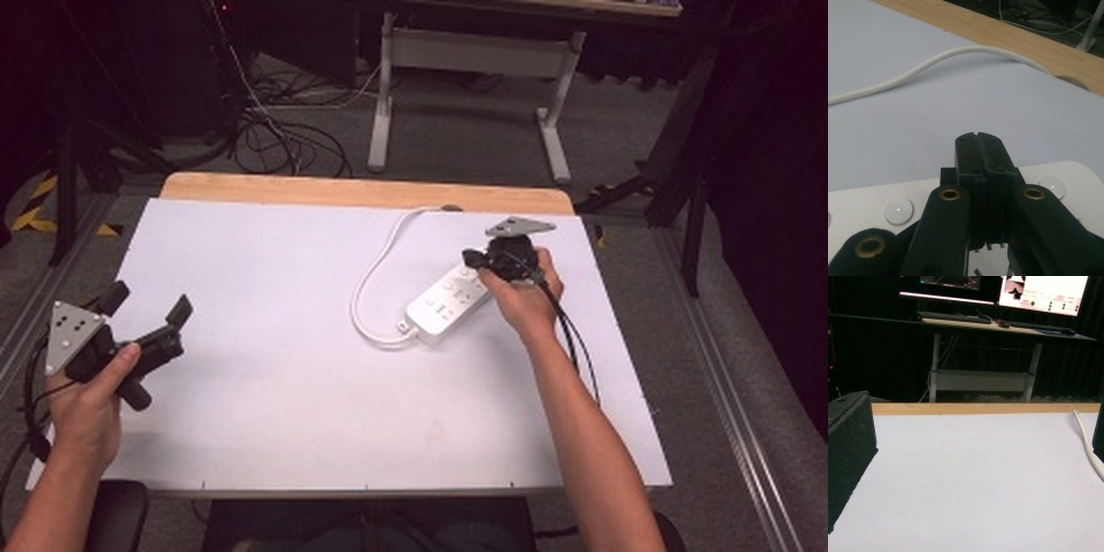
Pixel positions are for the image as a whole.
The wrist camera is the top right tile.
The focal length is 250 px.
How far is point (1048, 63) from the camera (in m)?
0.290
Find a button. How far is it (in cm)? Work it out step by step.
Position in the image: (899, 211)
Edge pixels: (885, 211), (913, 211)
Size in the image = 913 - 885 = 28 px
Actual size ≈ 1.5 cm
Distance from the camera = focal length · actual size / size in the image = 250 · 1.5 / 28 = 13.4 cm
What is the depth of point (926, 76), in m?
0.240
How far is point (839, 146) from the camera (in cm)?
18.9
